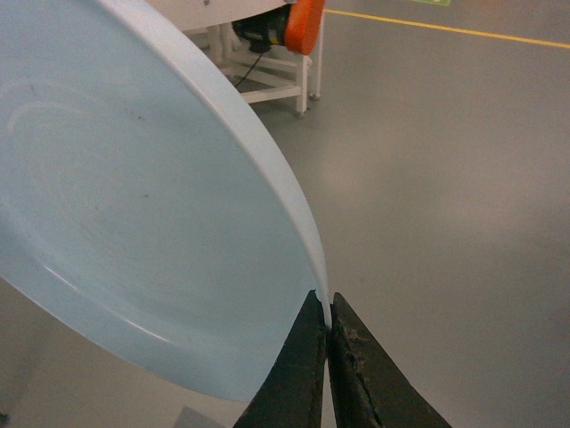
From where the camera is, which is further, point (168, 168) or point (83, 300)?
point (83, 300)

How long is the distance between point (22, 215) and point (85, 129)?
3.38 inches

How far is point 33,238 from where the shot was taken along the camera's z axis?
6.83 inches

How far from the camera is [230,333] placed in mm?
158

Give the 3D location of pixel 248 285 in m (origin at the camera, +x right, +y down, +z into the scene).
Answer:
(-0.015, 0.022, 0.127)

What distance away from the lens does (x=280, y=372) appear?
0.225ft

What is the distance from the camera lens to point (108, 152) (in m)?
0.116

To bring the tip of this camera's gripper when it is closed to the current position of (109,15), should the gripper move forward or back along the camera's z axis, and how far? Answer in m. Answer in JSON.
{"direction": "back", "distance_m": 0.033}

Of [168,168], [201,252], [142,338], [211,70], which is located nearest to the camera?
[211,70]

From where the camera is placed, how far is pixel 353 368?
0.073m

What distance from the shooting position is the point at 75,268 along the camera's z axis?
18.2cm

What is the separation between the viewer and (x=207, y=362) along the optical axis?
0.560 ft

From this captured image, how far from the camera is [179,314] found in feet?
0.561

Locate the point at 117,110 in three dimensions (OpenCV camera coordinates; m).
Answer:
(-0.047, -0.031, 0.097)

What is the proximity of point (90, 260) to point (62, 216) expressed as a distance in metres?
0.028

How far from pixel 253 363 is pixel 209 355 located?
3.0 centimetres

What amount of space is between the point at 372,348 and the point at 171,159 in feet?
0.237

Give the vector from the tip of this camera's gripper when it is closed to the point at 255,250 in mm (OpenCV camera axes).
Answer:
(-20, -15, 8)

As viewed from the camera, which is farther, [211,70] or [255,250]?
[255,250]

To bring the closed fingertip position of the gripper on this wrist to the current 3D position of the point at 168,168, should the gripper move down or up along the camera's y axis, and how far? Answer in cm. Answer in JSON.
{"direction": "up", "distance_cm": 3.9}

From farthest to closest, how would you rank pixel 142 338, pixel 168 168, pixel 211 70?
1. pixel 142 338
2. pixel 168 168
3. pixel 211 70

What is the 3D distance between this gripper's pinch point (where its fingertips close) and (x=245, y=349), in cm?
6.8

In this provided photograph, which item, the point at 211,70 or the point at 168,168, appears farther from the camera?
the point at 168,168

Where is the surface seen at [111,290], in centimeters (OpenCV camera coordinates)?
(-9.2, 3.5, 18.3)

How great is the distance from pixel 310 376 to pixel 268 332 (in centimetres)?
7.4

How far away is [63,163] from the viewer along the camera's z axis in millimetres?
132

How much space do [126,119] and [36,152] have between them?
0.197 ft
